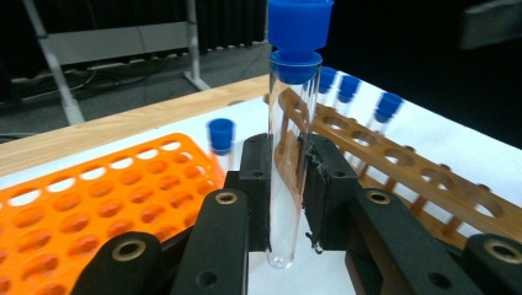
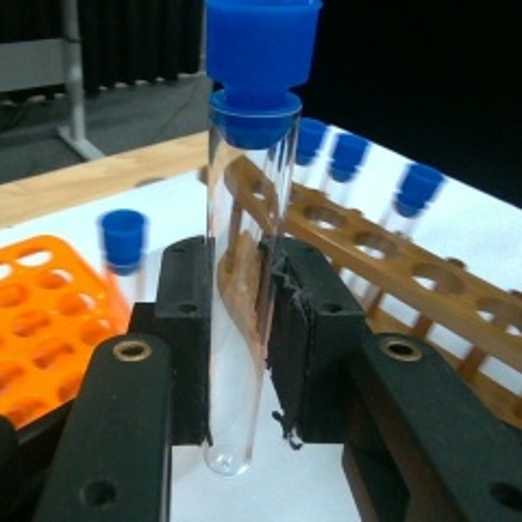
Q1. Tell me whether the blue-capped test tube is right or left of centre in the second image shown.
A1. right

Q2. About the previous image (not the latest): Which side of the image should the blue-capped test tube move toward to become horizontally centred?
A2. left

